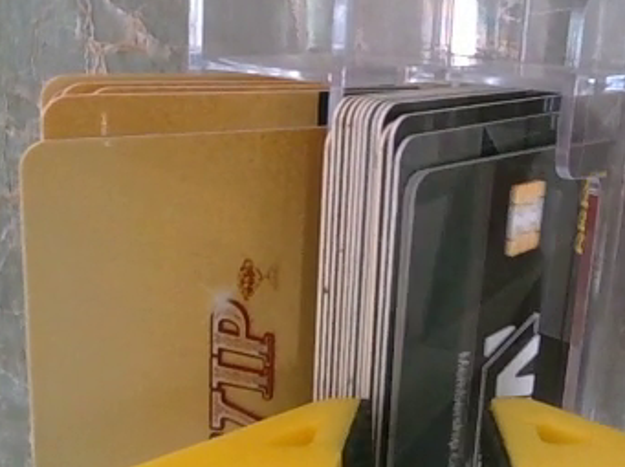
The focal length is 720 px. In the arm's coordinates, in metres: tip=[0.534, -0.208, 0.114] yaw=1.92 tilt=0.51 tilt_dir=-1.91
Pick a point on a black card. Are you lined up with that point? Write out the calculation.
Black card: pixel (470, 271)
Where the gripper would land: (426, 426)
Gap right in the image ≈ 0.004 m
Gap up in the image ≈ 0.019 m
Image right, in the arm's axes = (cos(yaw), sin(yaw)) = (cos(1.92), sin(1.92)) = (-0.342, 0.940)
Image up, in the arm's axes = (-sin(yaw), cos(yaw)) = (-0.940, -0.342)
Move = gap right · image right + gap up · image up = 0.004 · (-0.342, 0.940) + 0.019 · (-0.940, -0.342) = (-0.019, -0.003) m
Target = tip + move = (0.534, -0.208) + (-0.019, -0.003) = (0.515, -0.211) m
Length of the move = √((-0.019)² + (-0.003)²) = 0.019 m
Lined up (within 0.02 m)? 0.019 < 0.02, so yes
